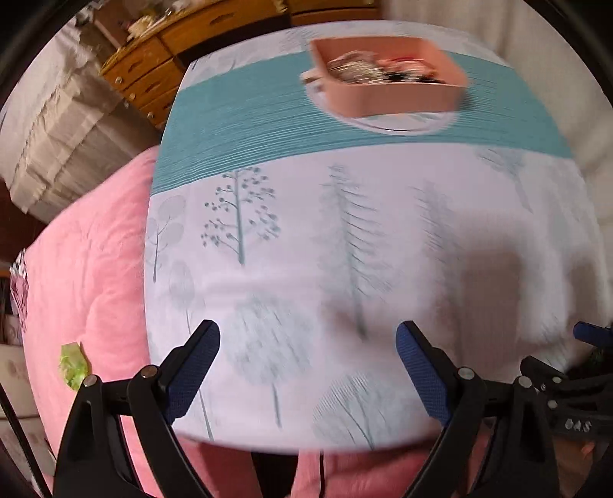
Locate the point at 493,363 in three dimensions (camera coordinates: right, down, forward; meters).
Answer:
(0.177, 0.098, 0.153)

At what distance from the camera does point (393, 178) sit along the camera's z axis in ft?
0.669

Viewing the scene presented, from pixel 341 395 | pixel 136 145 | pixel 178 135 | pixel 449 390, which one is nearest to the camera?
pixel 449 390

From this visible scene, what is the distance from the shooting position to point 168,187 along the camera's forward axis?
25.5 cm

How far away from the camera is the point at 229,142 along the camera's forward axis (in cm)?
24.9

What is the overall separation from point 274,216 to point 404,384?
0.193m

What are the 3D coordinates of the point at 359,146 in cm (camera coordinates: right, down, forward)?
(5.5, -11.5, 21.7)

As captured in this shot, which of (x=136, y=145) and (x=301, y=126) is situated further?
(x=136, y=145)

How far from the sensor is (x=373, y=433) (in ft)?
0.536

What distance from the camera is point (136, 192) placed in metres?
0.444

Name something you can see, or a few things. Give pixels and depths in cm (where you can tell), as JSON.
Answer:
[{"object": "pink box", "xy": [387, 96], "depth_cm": 19.2}, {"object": "pale curtain", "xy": [556, 56]}, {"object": "tablecloth-covered table", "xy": [345, 230], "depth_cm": 20.3}, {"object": "green scrap", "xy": [72, 363]}, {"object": "pink blanket", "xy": [85, 267]}]

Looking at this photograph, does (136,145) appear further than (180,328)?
Yes

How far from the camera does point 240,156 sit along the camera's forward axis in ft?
0.792

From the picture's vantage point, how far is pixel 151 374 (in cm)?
6.5

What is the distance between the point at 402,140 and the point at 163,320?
325 millimetres

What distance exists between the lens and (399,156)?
207mm

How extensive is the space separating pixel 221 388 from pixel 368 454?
158mm

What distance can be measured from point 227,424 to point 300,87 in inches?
16.04
